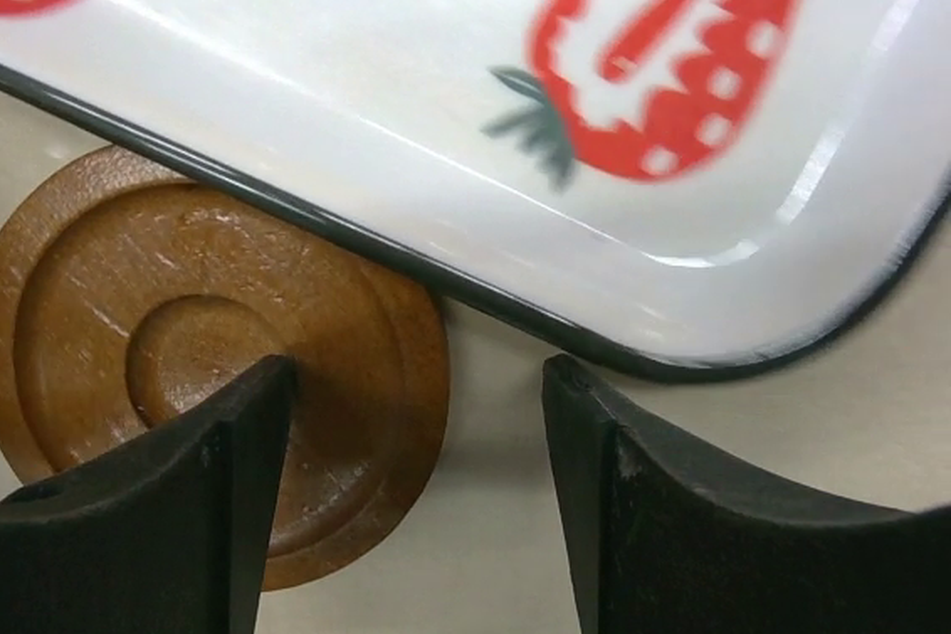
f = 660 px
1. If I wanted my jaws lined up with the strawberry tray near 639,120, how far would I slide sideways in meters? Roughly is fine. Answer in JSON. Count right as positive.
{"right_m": 0.04}
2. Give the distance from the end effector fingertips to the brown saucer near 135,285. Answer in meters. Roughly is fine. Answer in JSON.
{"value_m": 0.06}
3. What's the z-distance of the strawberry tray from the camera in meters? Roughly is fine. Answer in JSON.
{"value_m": 0.13}
